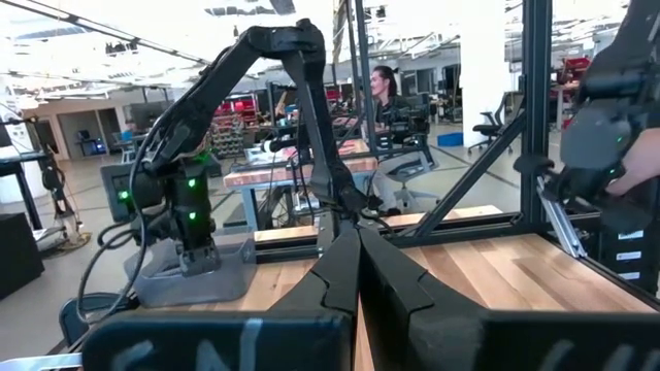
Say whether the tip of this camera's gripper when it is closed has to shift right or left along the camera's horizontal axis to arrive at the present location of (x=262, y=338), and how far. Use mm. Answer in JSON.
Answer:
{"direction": "left", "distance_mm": 18}

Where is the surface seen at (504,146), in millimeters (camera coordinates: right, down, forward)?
(314, -76, 605)

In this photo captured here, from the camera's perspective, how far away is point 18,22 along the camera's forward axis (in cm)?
403.3

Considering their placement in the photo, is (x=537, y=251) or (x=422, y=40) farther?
(x=422, y=40)

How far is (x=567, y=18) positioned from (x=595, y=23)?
398 millimetres

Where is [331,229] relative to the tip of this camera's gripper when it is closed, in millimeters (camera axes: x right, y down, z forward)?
(-12, 67, 598)

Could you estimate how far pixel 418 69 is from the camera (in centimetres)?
472.7

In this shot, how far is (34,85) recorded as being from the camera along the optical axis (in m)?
4.366

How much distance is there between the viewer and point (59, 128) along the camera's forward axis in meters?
4.669

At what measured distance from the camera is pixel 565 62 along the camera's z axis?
4.563 m

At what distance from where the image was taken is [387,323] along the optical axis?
0.236 ft

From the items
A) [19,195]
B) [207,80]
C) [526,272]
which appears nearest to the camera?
[207,80]

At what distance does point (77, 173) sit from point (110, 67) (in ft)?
5.314

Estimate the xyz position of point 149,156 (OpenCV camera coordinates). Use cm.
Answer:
(-25.4, -4.5, 46.1)

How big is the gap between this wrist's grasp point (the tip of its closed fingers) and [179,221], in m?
0.451

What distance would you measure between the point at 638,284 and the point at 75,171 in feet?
19.814

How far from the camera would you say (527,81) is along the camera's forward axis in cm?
57.5

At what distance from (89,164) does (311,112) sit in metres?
5.582

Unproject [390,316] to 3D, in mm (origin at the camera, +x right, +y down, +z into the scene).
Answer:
(12, 27, 69)

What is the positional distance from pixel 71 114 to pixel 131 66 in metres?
1.109

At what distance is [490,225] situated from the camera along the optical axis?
0.660 meters

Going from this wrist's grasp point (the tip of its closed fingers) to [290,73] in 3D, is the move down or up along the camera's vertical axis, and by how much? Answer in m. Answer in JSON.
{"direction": "up", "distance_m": 0.201}

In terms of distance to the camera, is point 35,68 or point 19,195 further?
point 35,68

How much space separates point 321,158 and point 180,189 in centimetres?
24.0

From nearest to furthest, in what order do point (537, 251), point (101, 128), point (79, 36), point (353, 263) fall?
point (353, 263) < point (537, 251) < point (79, 36) < point (101, 128)

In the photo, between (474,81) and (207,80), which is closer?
(207,80)

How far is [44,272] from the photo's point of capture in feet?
9.619
